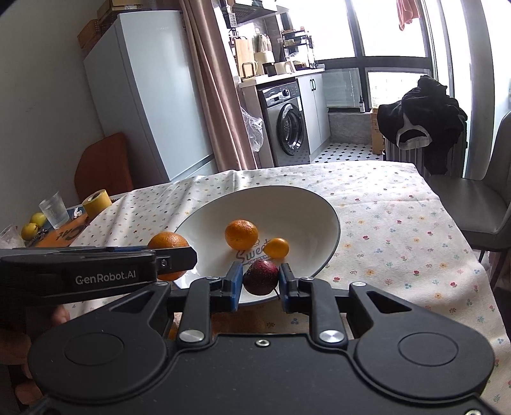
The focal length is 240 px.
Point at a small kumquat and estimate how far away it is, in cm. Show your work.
Pixel: (277, 247)
Edges: (269, 240), (285, 256)
Size in the image = √((285 − 269)² + (256 − 240)²) = 23 px
True size ≈ 2.5 cm
Depth = focal length × true size ÷ size in the image = 240 × 2.5 ÷ 23 = 26.1 cm
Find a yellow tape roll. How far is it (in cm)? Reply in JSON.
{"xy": [96, 201], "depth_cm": 49.9}
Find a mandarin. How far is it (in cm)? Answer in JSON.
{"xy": [241, 234], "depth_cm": 27.5}
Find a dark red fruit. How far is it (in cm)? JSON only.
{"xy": [260, 276], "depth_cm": 12.4}
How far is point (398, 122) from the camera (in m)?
0.905
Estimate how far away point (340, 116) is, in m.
2.457
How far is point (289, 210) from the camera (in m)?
0.317
